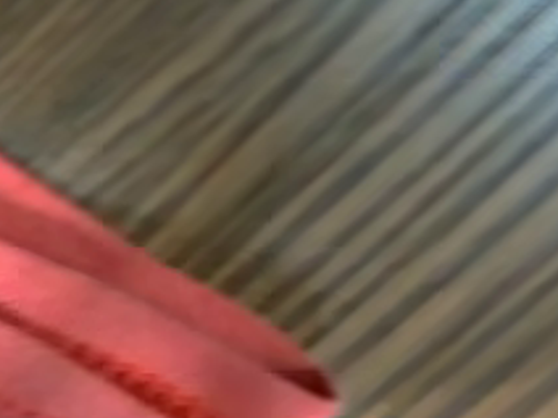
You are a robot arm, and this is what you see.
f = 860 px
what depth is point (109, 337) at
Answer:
101 mm
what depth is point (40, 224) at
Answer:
93 mm
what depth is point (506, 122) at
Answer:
105 mm
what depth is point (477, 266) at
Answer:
113 mm
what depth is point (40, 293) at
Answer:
96 mm
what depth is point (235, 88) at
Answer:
94 mm
